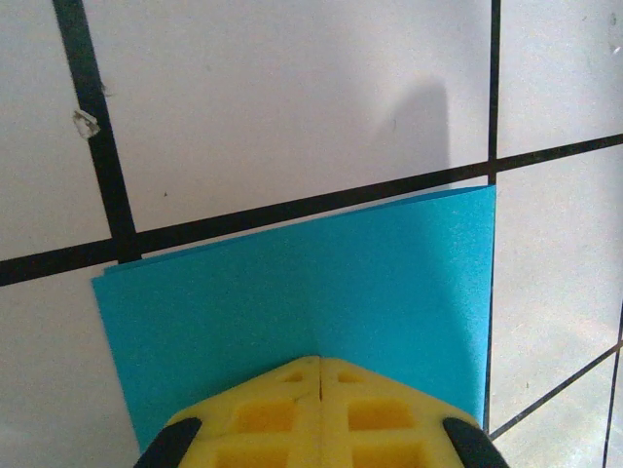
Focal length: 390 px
From the camera's point of view, which is nearer: point (413,40) or point (601,345)? Tell me briefly. Answer: Of point (413,40) and point (601,345), the one in front from the camera's view is point (413,40).
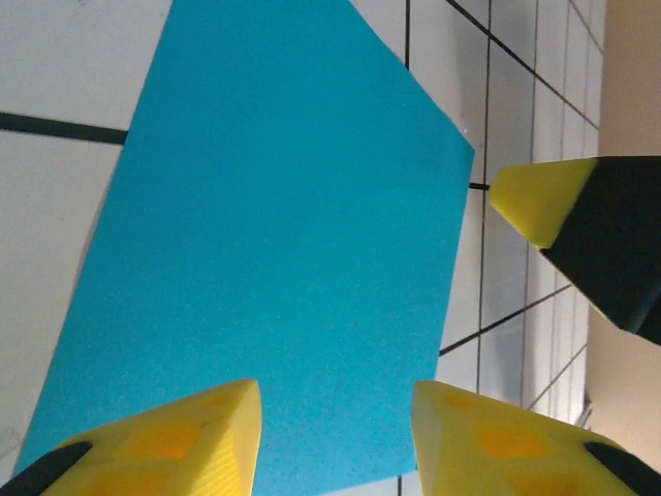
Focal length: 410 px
From the camera's point of view, which is nearer: point (130,204) or point (402,190)? Tell me briefly. Answer: Of point (130,204) and point (402,190), the one in front from the camera's view is point (130,204).
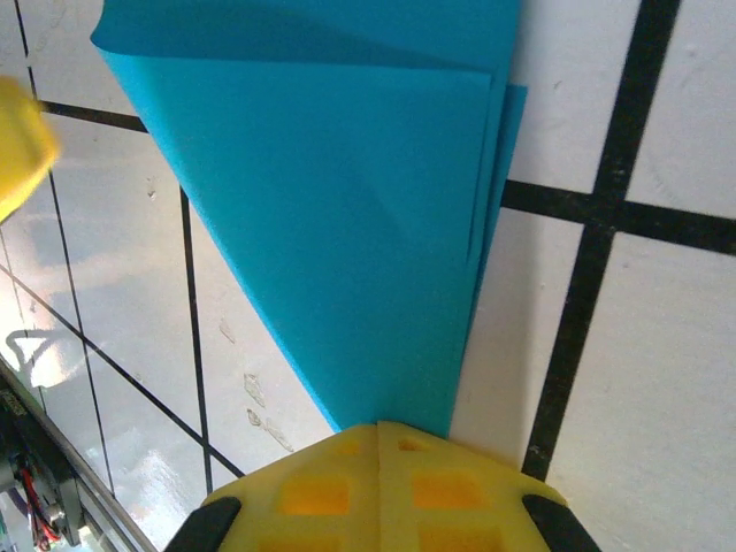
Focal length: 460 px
From the camera's point of view, which is nearer: point (434,480) or point (96,332)? Tell me briefly. Answer: Of point (434,480) and point (96,332), the one in front from the camera's view is point (434,480).
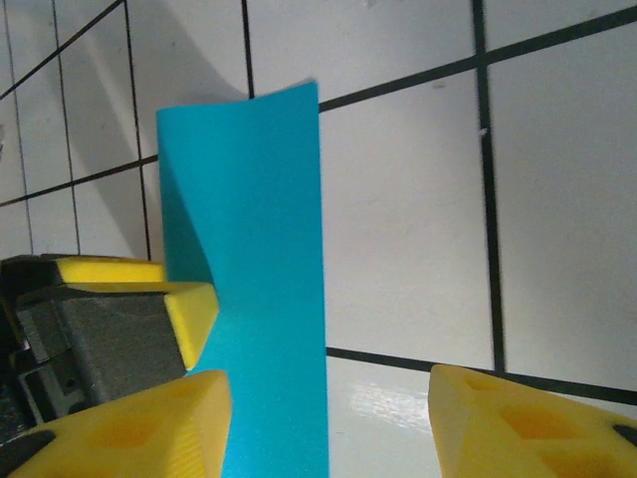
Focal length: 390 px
From the camera's point of view, which is nearer: point (69,63) or point (492,277)? Tell me briefly. Answer: Of point (69,63) and point (492,277), the one in front from the camera's view is point (492,277).
